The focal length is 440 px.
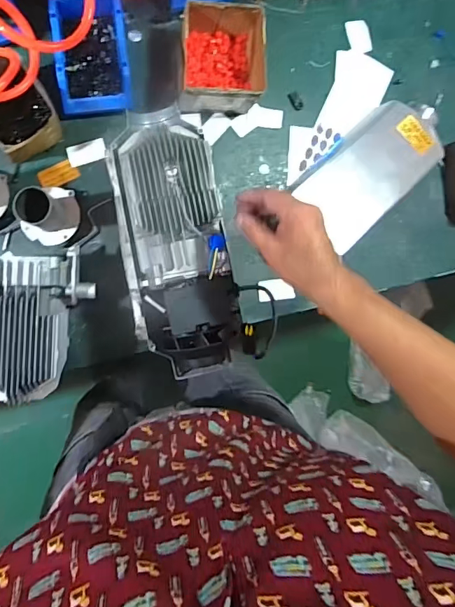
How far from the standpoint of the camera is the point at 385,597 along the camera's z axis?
254 millimetres

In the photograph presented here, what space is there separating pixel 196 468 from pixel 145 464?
4.5 centimetres

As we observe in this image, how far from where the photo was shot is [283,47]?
30.23 inches

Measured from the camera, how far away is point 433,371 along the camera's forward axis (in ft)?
1.44

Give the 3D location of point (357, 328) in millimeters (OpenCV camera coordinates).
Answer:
(122, 17, 461)

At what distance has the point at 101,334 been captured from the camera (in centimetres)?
128.2

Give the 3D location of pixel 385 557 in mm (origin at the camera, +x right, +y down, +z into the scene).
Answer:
(79, 127, 274)

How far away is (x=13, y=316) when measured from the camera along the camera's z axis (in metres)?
0.60

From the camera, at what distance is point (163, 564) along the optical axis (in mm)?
277

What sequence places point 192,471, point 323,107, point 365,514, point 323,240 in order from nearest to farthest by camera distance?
point 365,514 → point 192,471 → point 323,240 → point 323,107

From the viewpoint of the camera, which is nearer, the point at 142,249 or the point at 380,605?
the point at 380,605

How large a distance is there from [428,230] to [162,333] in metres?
0.55

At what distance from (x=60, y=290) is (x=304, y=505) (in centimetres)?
47.0

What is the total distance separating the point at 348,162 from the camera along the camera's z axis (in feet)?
2.45

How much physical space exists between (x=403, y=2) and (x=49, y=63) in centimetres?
68.8

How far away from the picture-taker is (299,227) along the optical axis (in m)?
0.46

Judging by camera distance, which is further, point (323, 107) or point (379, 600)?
point (323, 107)

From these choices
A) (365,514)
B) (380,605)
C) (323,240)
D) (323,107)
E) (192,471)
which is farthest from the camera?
(323,107)

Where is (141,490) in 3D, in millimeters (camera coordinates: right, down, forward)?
(-70, 139, 367)

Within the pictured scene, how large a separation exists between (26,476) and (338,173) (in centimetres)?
113.7

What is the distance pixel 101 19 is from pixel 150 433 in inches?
25.35

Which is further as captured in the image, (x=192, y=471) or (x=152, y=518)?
(x=192, y=471)

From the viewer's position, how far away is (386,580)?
262 millimetres
